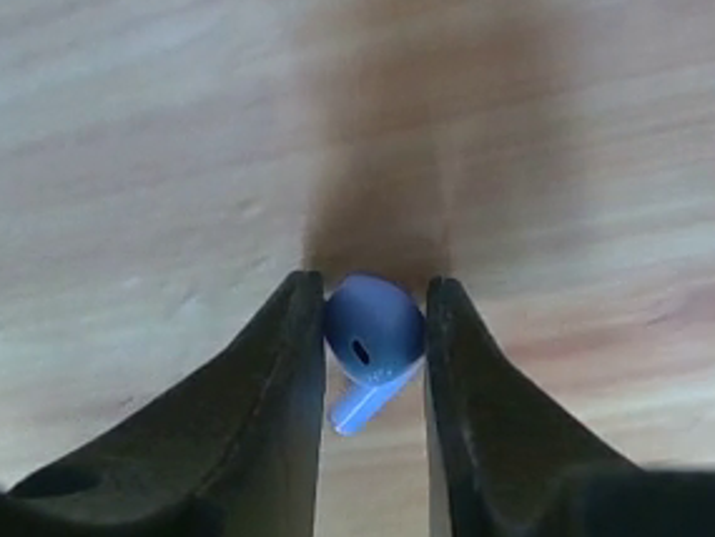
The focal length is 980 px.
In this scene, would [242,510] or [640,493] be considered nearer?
[640,493]

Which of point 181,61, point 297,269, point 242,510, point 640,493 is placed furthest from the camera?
point 297,269

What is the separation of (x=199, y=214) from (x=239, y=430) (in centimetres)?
6.3

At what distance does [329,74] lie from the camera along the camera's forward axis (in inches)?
5.10

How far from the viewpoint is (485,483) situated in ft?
0.250

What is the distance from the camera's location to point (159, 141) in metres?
0.140

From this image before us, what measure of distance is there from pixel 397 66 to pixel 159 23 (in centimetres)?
3.2

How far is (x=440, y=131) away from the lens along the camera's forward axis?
0.134 metres

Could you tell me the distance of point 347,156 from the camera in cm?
13.9

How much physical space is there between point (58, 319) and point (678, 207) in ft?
0.331

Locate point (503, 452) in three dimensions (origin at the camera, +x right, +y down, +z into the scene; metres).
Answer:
(0.012, 0.015, 0.084)

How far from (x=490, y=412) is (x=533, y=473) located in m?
0.016

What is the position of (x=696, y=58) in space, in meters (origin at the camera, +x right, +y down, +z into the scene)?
(0.044, -0.027, 0.123)

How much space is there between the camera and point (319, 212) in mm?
145

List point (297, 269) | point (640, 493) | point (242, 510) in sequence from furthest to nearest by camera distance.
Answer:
1. point (297, 269)
2. point (242, 510)
3. point (640, 493)

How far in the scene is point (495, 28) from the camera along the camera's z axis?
0.403 ft

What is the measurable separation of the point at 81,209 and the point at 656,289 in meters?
0.089

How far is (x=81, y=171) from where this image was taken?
0.475 ft

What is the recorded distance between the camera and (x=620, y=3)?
119mm

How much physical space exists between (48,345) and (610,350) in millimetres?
94

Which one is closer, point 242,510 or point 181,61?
point 242,510

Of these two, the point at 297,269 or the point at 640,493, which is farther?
the point at 297,269

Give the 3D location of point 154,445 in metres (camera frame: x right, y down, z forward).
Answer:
(-0.017, 0.015, 0.087)
